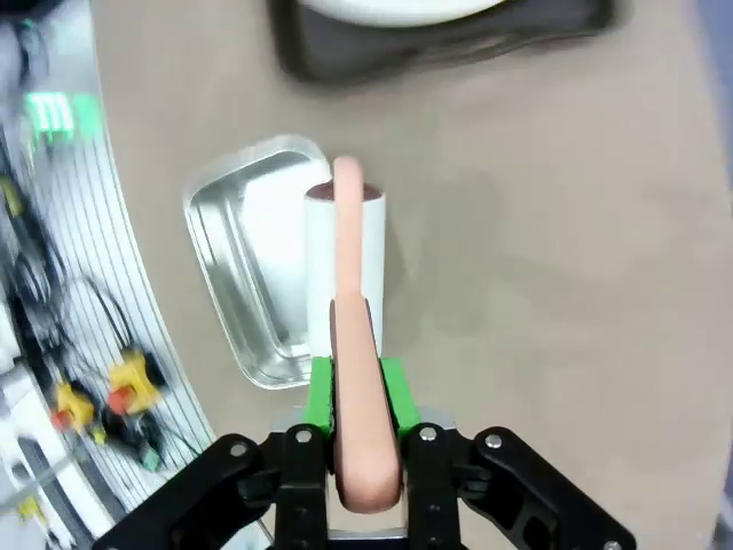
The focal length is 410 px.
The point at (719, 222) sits 28.3 cm from the camera.
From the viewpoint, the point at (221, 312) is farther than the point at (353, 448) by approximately 23.1 cm.
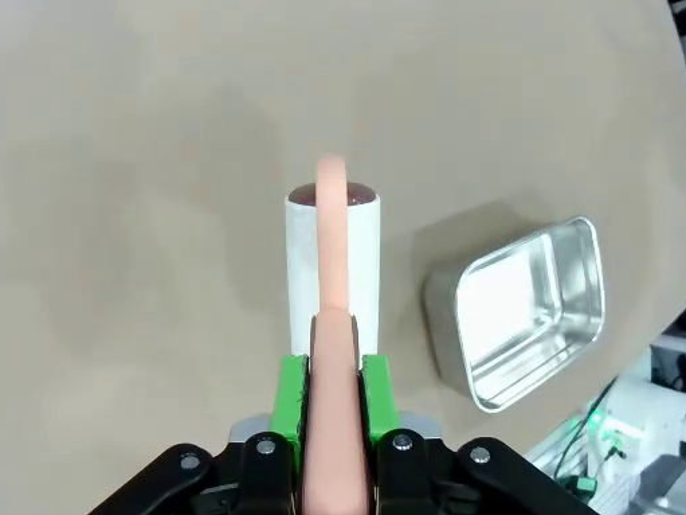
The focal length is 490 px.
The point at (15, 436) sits 25.9 cm from the camera.
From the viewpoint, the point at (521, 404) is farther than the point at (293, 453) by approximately 35.2 cm.
